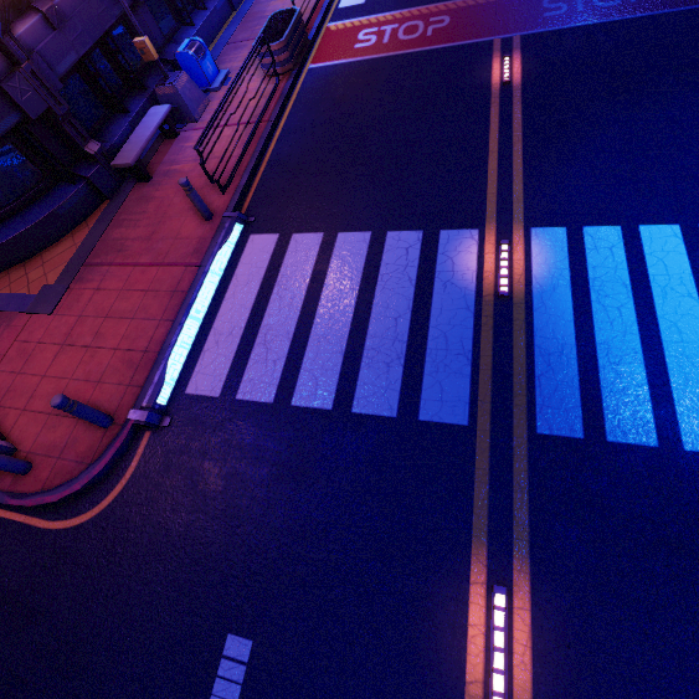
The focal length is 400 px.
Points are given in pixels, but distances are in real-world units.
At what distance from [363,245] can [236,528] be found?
540cm

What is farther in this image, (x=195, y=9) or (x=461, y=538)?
(x=195, y=9)

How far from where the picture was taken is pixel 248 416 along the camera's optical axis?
6.64 meters

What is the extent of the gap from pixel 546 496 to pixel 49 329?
9843 mm

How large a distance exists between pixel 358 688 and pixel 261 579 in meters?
1.68

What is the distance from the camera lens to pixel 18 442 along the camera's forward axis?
7.29 meters

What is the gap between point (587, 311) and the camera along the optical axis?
6.08 m

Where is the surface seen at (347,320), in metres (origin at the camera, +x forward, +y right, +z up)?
(7.07, -0.04, 0.53)

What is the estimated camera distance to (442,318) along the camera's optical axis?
6.63 metres

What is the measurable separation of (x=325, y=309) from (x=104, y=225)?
6.73 meters

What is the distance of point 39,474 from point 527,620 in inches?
300

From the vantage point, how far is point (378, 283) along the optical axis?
23.9 feet

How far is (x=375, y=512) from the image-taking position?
18.0ft

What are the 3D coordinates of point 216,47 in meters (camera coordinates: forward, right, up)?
(13.64, -4.70, 10.71)

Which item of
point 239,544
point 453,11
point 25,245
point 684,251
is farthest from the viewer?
point 453,11

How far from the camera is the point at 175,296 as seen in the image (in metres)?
8.13

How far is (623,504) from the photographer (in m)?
4.85

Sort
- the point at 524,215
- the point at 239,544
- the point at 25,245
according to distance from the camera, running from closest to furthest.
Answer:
the point at 239,544 → the point at 524,215 → the point at 25,245

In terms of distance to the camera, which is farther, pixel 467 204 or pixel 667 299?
pixel 467 204

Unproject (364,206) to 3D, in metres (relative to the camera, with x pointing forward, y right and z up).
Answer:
(8.34, 0.32, 3.07)

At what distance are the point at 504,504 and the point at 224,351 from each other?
523 cm

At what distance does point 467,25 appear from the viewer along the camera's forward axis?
10876 millimetres

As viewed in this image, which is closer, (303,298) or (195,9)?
(303,298)
